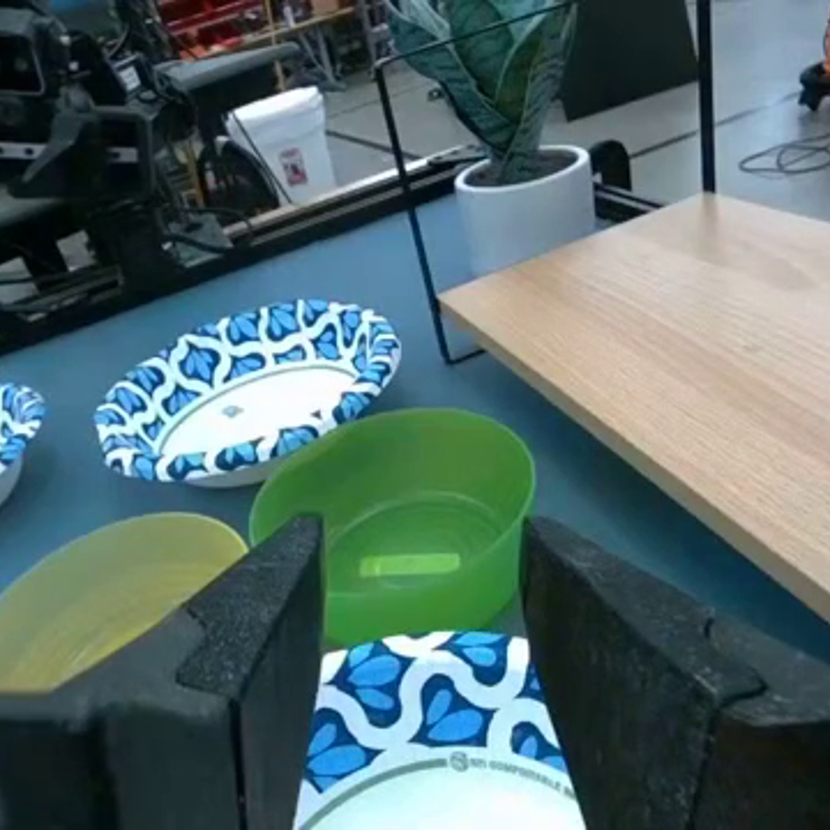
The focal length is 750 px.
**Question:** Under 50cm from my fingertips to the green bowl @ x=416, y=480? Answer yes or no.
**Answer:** yes

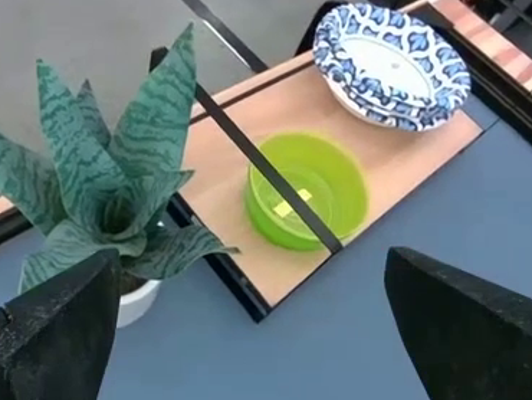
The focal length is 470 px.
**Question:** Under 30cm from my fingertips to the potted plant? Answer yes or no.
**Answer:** yes

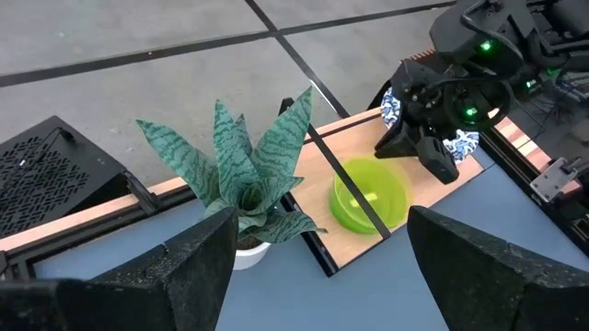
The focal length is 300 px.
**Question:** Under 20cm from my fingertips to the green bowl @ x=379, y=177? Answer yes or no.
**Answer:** no

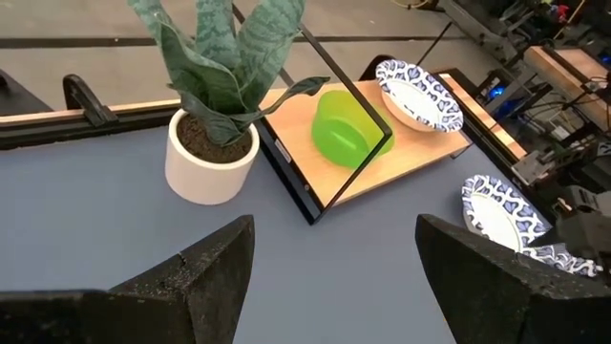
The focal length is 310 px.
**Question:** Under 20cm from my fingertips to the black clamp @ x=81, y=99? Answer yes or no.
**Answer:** no

